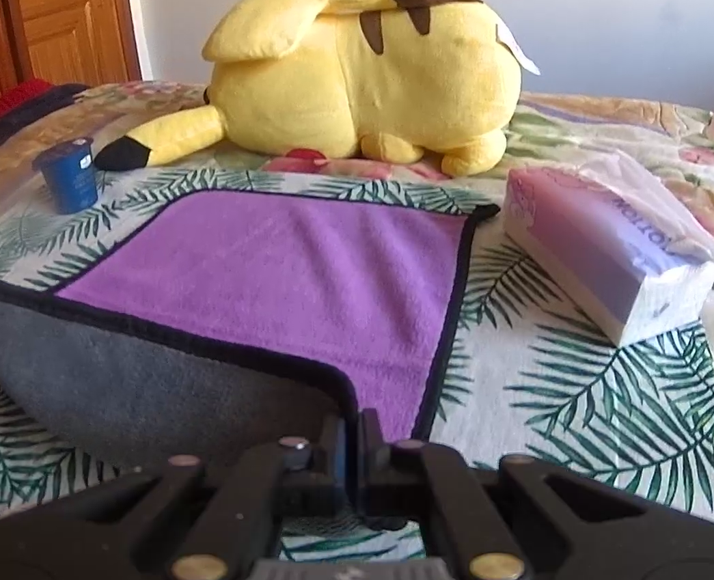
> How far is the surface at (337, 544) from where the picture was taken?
170 millimetres
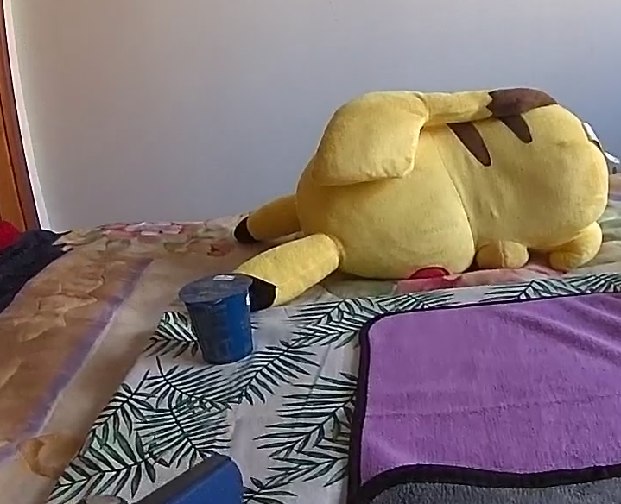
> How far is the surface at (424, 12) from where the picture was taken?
1577 millimetres
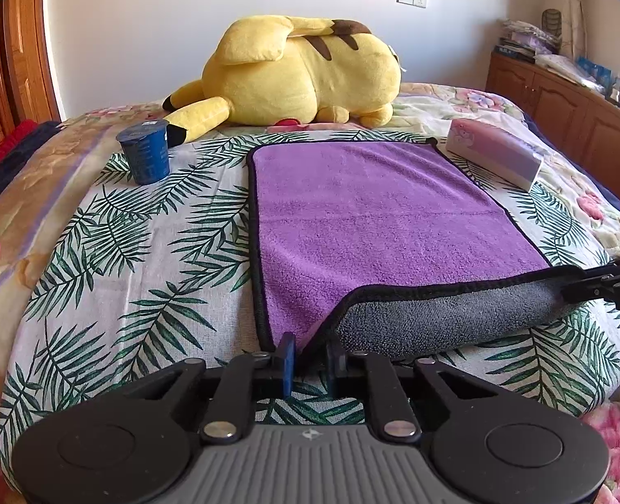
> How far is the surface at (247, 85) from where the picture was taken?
435 millimetres
